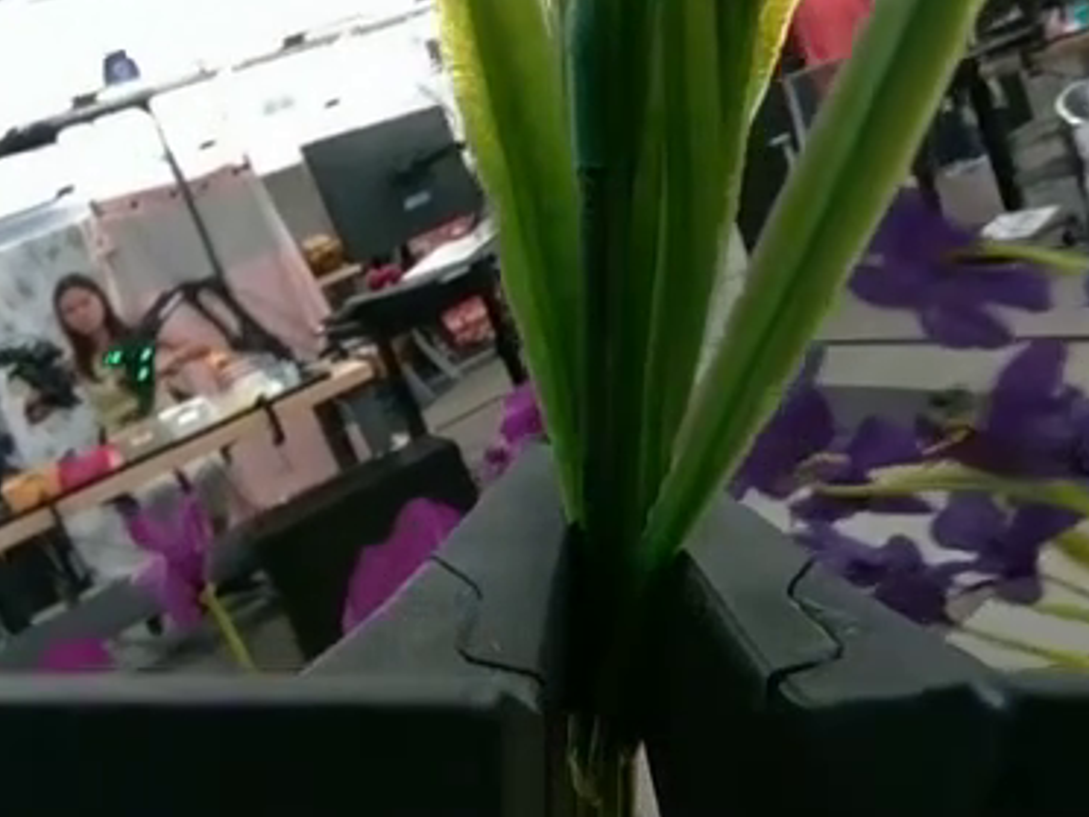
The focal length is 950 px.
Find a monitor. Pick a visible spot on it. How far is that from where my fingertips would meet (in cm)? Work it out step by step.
Where the fingertips would meet: pixel (596, 478), depth ≈ 11.0 cm
Monitor: pixel (393, 177), depth ≈ 319.9 cm
Ahead = object depth - fingertip depth = 319.9 - 11.0 = 308.9 cm
Right of the fingertips ≈ -39.7 cm
Down from the fingertips ≈ -47.7 cm
Total distance = sqrt(ahead^2 + right^2 + down^2) = sqrt(308.9^2 + (-39.7)^2 + (-47.7)^2) = 315.1 cm
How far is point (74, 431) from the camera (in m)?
2.99
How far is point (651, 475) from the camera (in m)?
0.09
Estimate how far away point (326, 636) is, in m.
2.51
